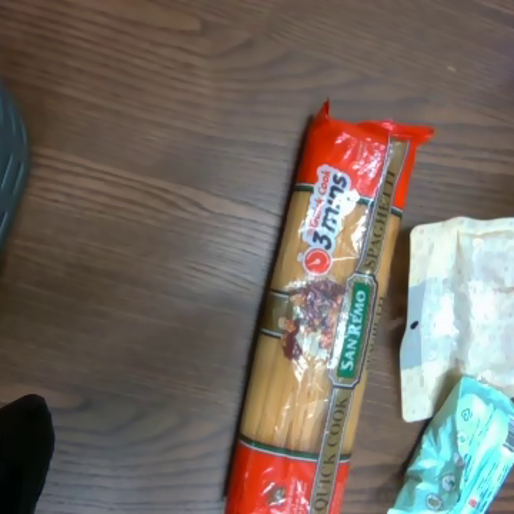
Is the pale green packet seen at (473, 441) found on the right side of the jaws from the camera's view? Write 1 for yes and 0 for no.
1
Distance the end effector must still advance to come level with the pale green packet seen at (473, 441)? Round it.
I'd say 18cm.
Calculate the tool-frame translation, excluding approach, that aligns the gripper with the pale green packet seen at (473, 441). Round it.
It's 14cm right and 20cm down in the gripper's frame.
